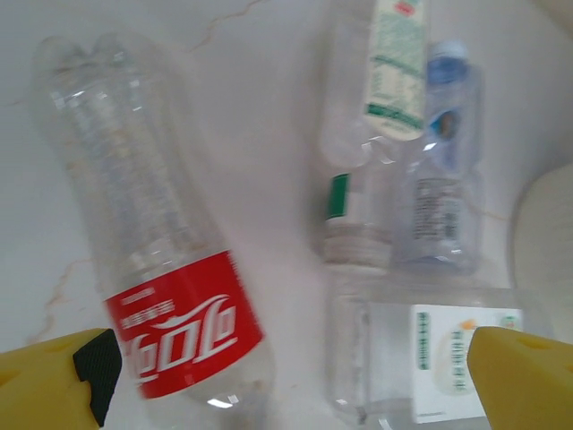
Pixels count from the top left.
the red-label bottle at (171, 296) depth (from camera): 140 mm.
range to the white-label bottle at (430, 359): 186 mm.
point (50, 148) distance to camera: 190 mm.
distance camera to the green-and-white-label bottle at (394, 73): 207 mm.
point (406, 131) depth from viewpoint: 204 mm.
